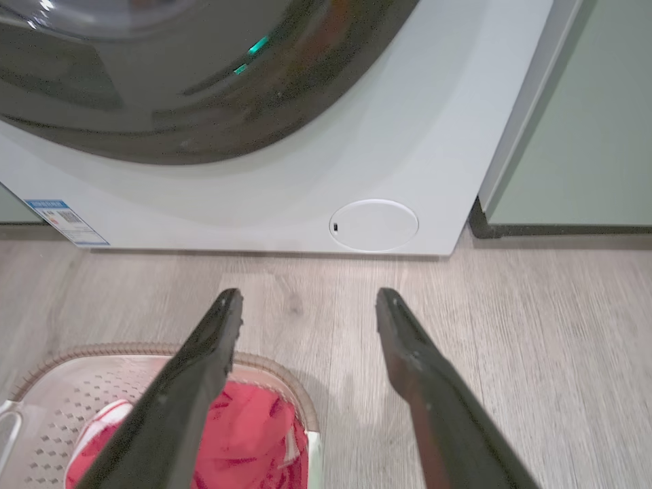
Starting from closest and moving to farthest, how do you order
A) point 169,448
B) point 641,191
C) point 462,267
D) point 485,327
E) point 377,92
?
1. point 169,448
2. point 377,92
3. point 641,191
4. point 485,327
5. point 462,267

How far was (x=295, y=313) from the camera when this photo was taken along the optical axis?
18.89 inches

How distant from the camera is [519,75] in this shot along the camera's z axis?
0.868 ft

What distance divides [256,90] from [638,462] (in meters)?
0.532

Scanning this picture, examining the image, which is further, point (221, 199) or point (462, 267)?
point (462, 267)

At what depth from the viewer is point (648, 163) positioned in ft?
1.124

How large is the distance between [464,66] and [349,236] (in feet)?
0.801

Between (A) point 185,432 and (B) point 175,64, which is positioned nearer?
(A) point 185,432

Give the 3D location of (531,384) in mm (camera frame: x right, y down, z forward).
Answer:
(246, 168, 412)

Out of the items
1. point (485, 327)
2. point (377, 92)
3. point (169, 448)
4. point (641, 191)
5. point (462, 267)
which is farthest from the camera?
point (462, 267)

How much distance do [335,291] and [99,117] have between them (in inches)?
13.93

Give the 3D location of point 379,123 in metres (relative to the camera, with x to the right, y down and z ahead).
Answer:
(0.048, -0.108, 0.302)

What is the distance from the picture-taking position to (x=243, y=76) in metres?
0.244

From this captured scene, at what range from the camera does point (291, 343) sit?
0.456 m

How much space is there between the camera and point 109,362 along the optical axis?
310 mm

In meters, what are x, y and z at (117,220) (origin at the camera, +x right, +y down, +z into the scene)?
(-0.301, -0.035, 0.460)

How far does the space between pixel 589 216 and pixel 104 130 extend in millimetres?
538

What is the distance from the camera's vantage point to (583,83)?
0.911 ft

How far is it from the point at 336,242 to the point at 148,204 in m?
0.256

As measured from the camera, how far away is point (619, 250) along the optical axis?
50.6 centimetres

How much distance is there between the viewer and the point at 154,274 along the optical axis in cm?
53.7

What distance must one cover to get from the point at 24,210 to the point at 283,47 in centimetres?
51.7
